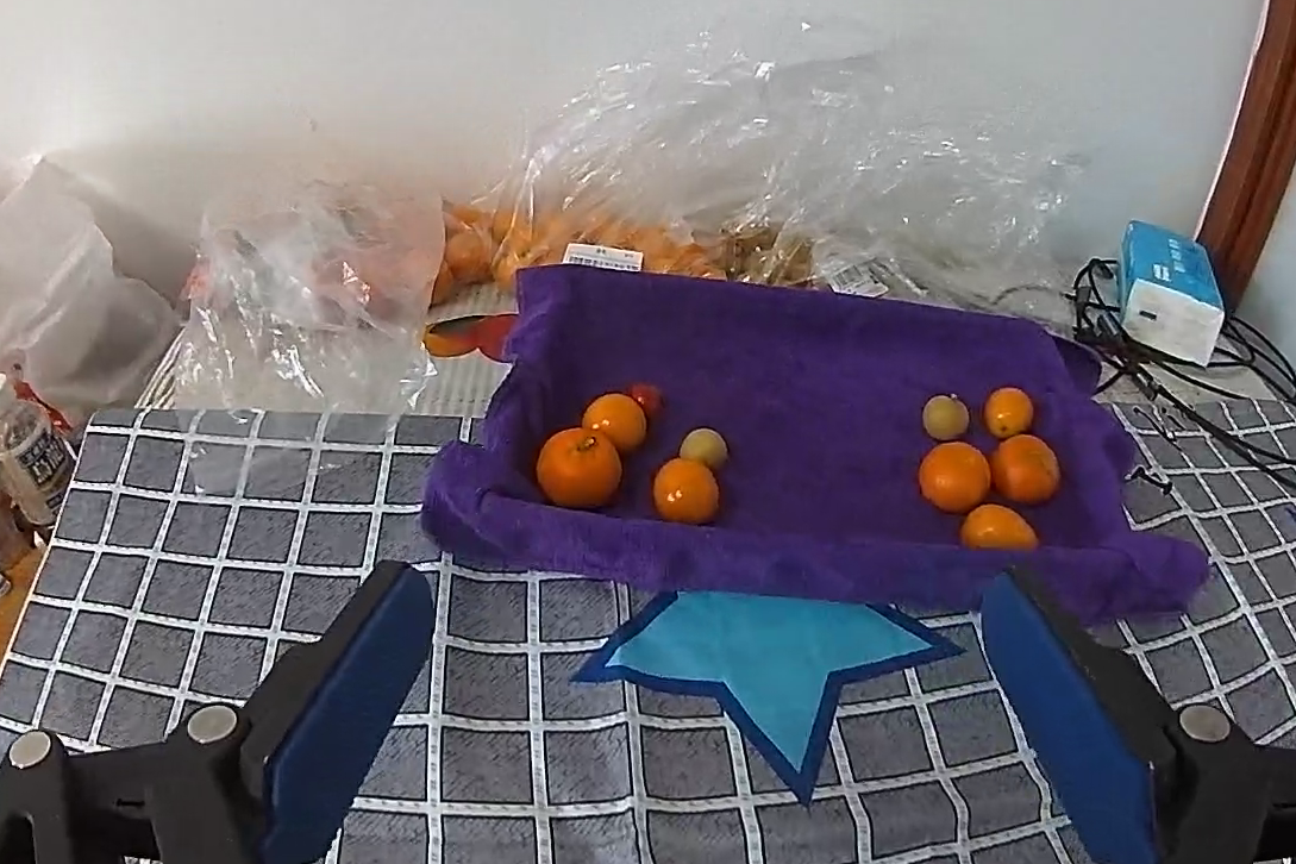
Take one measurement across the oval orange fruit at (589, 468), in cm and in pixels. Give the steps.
Actual size ≈ 4.1 cm
Edge pixels: (536, 468), (620, 468)
Apparent size = 620 - 536 = 84 px
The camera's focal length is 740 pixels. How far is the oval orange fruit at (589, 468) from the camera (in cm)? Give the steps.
Depth = focal length * actual size / apparent size = 740 * 4.1 / 84 = 36.1 cm
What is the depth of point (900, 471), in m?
0.402
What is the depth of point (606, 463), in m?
0.352
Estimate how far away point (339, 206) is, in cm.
44.6
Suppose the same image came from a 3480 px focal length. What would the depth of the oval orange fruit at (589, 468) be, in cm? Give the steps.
Depth = focal length * actual size / apparent size = 3480 * 4.1 / 84 = 169.9 cm
